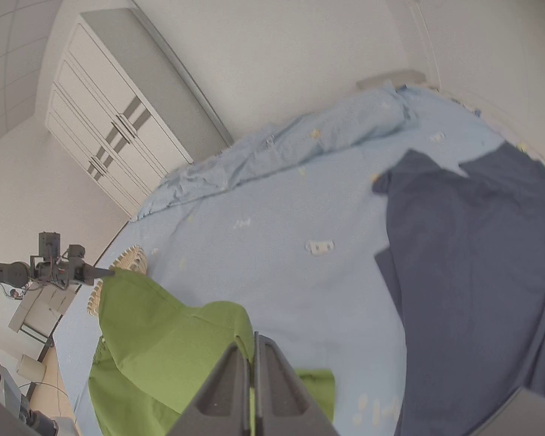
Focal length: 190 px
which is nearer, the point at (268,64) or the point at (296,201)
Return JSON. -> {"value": "point at (296,201)"}
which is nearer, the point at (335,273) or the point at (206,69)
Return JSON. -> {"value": "point at (335,273)"}
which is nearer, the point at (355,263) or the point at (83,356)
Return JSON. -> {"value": "point at (355,263)"}
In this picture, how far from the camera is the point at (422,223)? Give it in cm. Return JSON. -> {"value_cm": 26.1}
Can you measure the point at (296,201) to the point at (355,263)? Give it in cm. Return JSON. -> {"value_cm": 22.0}
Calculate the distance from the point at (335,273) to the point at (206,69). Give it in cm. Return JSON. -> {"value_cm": 176.2}
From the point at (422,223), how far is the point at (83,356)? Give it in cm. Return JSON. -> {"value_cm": 95.0}
